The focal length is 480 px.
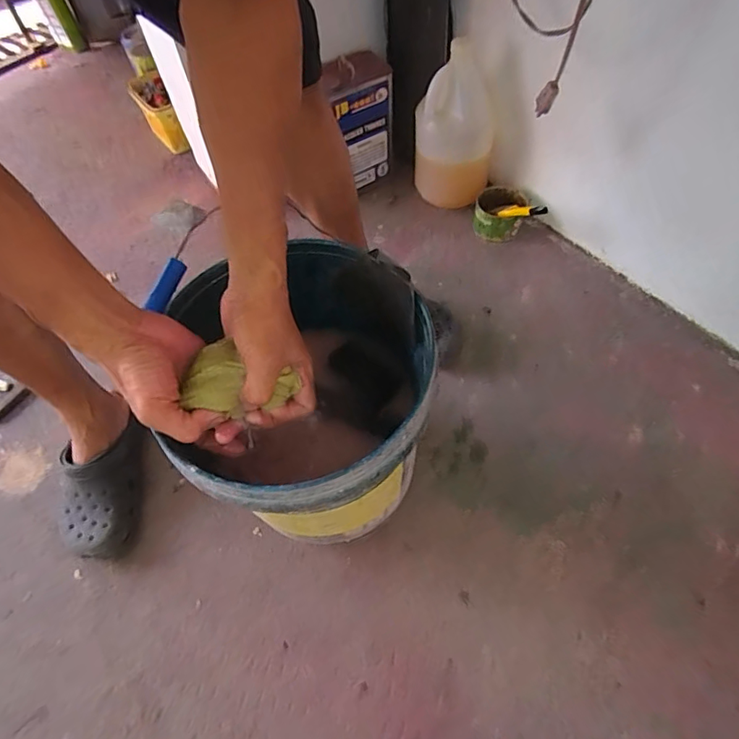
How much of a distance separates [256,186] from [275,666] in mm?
581

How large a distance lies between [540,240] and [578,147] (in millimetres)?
193

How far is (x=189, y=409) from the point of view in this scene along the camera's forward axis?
404 millimetres

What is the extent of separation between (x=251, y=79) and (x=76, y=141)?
1287 mm

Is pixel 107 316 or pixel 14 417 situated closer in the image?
pixel 107 316

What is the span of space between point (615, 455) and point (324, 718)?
54.4cm

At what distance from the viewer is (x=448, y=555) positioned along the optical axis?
674 mm

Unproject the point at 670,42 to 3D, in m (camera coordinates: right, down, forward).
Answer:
(0.444, -0.483, 0.705)

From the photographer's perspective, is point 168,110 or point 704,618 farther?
point 168,110

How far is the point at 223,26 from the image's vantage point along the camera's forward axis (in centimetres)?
34.7

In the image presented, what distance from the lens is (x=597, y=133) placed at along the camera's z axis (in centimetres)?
86.5

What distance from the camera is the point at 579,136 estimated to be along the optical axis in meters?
0.90

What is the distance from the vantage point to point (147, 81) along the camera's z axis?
1.25 metres

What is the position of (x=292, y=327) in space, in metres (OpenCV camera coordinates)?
(-0.070, -0.038, 0.434)

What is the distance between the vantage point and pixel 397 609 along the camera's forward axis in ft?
2.10

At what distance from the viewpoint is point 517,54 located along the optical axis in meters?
0.91

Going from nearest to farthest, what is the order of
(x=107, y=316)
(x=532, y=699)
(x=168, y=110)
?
1. (x=107, y=316)
2. (x=532, y=699)
3. (x=168, y=110)

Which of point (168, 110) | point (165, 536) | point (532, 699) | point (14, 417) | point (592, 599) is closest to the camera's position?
point (532, 699)

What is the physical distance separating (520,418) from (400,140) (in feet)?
2.27

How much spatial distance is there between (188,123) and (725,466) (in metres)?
1.24

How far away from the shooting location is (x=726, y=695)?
0.58 meters

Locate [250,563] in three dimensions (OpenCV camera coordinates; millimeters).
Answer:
(-171, 280, 688)

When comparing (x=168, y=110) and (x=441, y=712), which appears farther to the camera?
(x=168, y=110)
